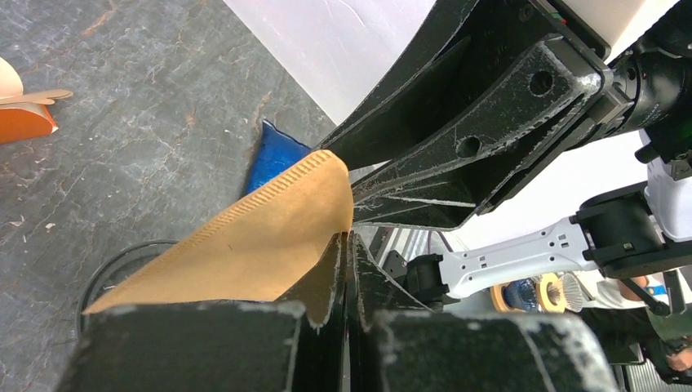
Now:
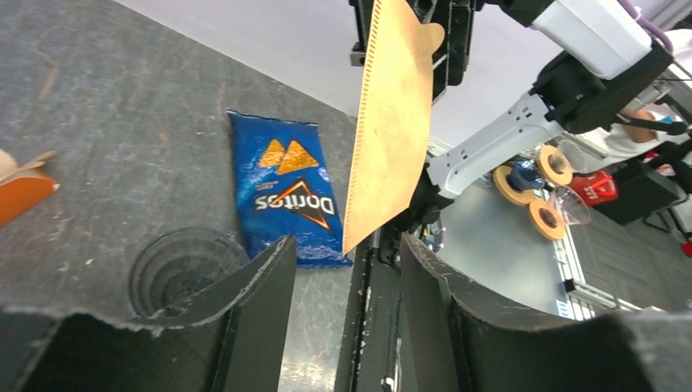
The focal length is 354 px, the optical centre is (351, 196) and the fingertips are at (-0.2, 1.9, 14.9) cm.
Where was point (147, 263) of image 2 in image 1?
[123, 265]
